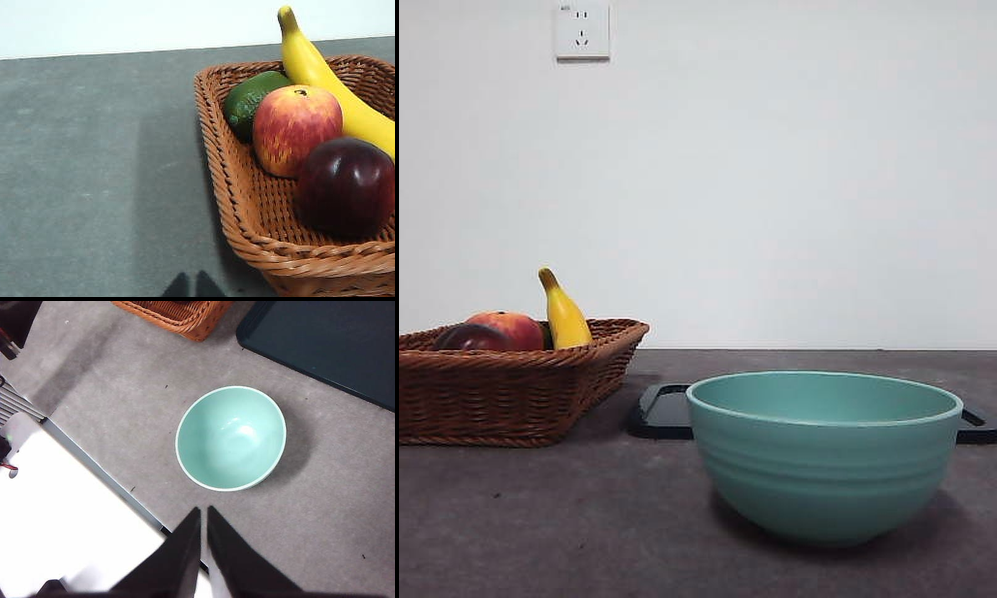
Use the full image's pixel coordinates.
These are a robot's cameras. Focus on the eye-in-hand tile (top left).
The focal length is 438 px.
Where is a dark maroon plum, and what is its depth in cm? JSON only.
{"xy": [347, 185], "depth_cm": 26.8}
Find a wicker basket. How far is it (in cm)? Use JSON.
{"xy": [330, 250], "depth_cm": 21.1}
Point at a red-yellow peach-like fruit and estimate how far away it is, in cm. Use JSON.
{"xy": [295, 126], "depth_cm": 32.3}
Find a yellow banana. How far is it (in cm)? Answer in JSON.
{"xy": [351, 101], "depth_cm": 37.7}
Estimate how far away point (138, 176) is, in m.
0.390
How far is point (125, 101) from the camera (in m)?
0.535
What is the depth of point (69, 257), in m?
0.304
